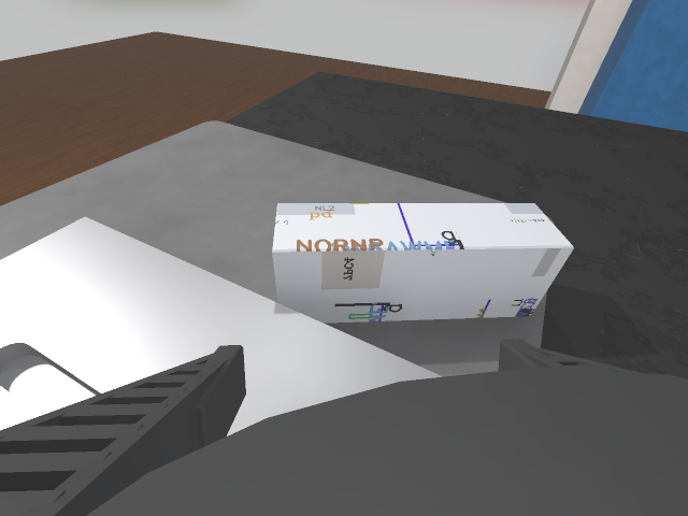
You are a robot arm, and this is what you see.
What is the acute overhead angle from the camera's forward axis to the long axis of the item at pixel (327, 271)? About 83°.
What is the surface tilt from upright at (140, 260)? About 90°.
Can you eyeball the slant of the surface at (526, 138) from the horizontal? About 0°.
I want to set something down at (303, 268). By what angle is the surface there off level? About 90°.
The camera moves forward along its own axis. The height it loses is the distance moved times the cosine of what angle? About 49°.
